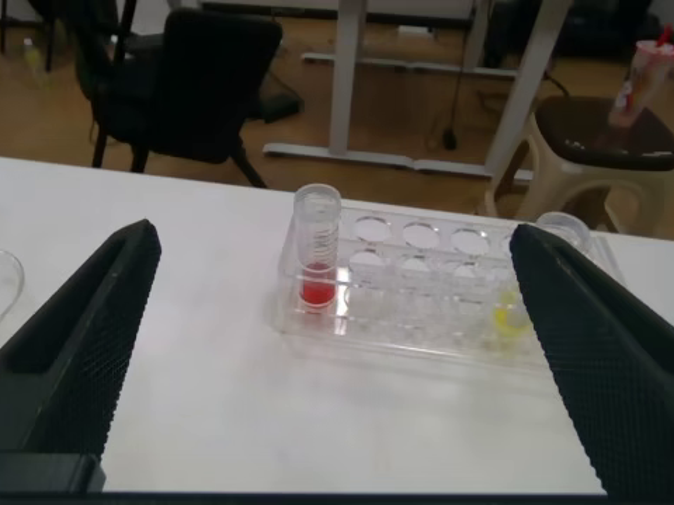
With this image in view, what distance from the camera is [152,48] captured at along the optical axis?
899 millimetres

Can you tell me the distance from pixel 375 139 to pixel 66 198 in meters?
1.594

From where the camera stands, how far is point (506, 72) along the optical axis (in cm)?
243.9

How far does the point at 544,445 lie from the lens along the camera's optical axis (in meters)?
0.311

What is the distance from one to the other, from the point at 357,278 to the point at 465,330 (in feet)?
0.308

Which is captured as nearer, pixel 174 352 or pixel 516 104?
pixel 174 352

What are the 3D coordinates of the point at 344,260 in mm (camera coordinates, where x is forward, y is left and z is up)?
(337, -5, -6)

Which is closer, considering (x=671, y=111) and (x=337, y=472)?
(x=337, y=472)

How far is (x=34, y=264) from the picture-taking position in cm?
39.1

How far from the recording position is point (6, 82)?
211.9 centimetres

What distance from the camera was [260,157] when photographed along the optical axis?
5.818ft

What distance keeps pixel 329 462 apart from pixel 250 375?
0.274 ft

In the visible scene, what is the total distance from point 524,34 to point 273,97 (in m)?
1.481

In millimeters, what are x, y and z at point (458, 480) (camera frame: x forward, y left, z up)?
(291, -76, -144)

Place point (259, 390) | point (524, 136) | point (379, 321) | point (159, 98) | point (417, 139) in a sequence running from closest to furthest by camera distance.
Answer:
point (259, 390) → point (379, 321) → point (159, 98) → point (524, 136) → point (417, 139)

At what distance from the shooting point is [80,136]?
1820mm

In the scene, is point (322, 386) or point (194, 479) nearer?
point (194, 479)

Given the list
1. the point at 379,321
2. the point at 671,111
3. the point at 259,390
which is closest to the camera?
the point at 259,390

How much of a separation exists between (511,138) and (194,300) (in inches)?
59.52

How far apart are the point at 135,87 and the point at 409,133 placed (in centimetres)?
124.4

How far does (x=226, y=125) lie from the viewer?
3.450 feet

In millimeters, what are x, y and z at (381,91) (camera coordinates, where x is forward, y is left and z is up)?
(2226, -208, 775)

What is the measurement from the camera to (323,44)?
2.622 meters
